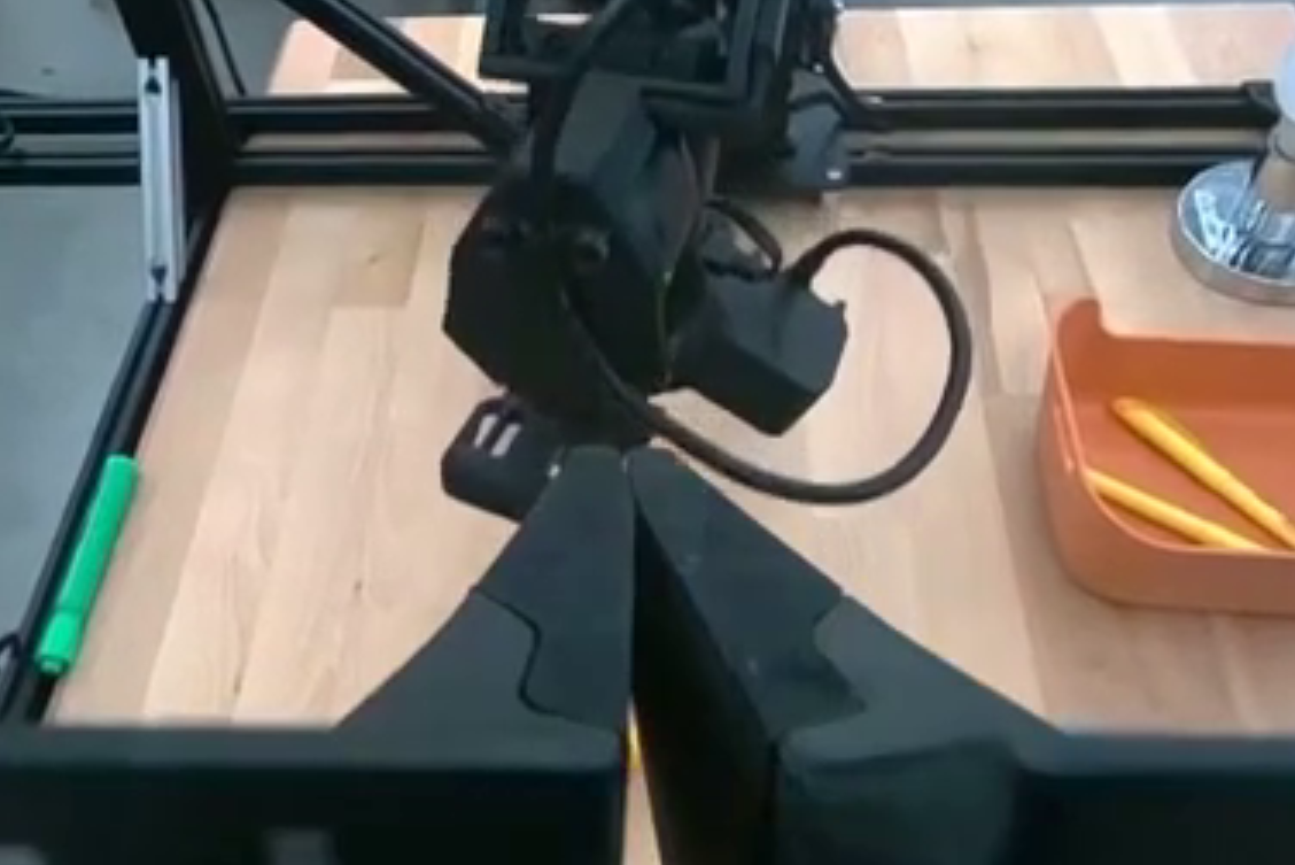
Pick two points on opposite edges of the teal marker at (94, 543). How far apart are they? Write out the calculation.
Real span ≈ 12.1 cm
Edge pixels: (49, 674), (125, 456)
Span in pixels = √((125 - 49)² + (674 - 456)²) = 231 px
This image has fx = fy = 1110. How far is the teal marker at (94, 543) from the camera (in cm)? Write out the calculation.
Depth = focal length × real span / span in pixels = 1110 × 12.1 / 231 = 58.1 cm
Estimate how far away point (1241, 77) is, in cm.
73.9
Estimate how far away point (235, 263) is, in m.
0.721
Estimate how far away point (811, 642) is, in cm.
6.7
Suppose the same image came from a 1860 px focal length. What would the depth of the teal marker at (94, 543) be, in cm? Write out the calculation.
Depth = focal length × real span / span in pixels = 1860 × 12.1 / 231 = 97.4 cm
